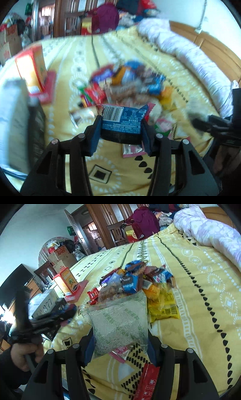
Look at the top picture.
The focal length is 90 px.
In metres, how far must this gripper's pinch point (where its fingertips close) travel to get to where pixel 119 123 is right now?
0.033

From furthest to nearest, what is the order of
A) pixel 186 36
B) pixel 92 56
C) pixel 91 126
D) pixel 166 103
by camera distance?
pixel 186 36 > pixel 92 56 > pixel 166 103 > pixel 91 126

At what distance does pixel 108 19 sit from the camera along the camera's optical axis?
110.0cm

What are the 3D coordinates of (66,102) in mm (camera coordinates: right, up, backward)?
(-153, -19, -237)

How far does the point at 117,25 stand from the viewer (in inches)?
48.24

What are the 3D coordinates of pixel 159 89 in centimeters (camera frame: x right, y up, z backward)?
(11.8, 1.8, -25.0)

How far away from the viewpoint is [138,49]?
686mm

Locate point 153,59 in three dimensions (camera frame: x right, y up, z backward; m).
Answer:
(0.242, 0.249, -0.575)

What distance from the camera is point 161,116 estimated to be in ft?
0.792

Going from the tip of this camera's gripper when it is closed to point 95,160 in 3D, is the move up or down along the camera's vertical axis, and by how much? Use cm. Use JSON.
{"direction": "down", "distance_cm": 9.3}

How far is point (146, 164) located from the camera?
0.148 m

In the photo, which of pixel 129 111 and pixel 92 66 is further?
pixel 92 66

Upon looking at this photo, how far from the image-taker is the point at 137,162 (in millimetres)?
153

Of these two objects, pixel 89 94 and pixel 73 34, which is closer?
pixel 89 94

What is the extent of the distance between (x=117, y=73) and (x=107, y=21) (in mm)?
1403

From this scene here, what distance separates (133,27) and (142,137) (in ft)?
4.447

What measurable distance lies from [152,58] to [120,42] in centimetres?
40.7

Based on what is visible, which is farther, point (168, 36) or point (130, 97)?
point (168, 36)

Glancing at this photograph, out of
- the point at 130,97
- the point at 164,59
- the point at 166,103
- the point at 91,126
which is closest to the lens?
the point at 91,126

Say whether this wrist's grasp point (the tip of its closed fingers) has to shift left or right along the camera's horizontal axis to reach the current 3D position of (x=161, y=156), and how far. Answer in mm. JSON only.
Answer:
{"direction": "right", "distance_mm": 29}

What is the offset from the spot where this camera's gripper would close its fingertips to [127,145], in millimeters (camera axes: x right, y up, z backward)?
(18, -73, -47)

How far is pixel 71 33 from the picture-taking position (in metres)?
1.310

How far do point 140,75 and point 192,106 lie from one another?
0.288 meters

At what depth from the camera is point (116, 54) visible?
0.549 m

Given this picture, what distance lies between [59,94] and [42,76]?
8.8cm

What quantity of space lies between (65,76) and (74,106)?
15.7 cm

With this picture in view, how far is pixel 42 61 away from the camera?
20.3 cm
